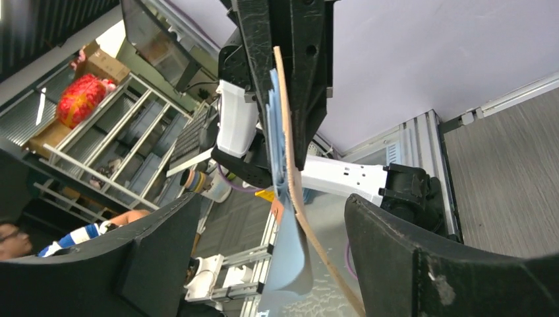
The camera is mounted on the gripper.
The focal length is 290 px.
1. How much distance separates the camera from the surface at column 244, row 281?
approx. 34.5in
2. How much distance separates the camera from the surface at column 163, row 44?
approx. 23.9in
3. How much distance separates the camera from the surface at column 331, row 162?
approx. 20.0in
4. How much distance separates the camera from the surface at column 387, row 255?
approx. 3.6in
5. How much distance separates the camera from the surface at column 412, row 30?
approx. 22.9in
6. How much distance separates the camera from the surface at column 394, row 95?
approx. 27.7in
